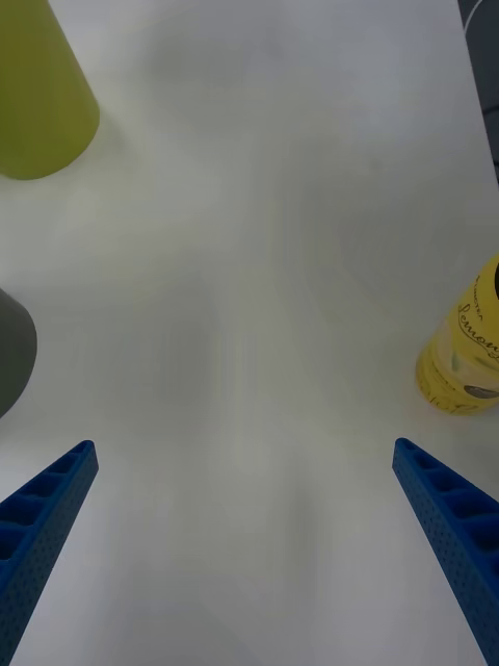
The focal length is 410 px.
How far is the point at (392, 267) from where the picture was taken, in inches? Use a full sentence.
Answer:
The estimated depth of the point at (392, 267) from the camera is 14.6 in.
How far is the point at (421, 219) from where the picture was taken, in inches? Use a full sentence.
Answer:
The estimated depth of the point at (421, 219) from the camera is 15.1 in.
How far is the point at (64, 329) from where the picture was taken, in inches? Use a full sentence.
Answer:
The estimated depth of the point at (64, 329) from the camera is 16.2 in.
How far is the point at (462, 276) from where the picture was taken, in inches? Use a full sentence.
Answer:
The estimated depth of the point at (462, 276) from the camera is 14.1 in.
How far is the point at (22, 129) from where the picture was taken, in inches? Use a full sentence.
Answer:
The estimated depth of the point at (22, 129) from the camera is 17.0 in.
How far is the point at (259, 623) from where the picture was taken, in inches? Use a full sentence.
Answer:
The estimated depth of the point at (259, 623) from the camera is 11.6 in.
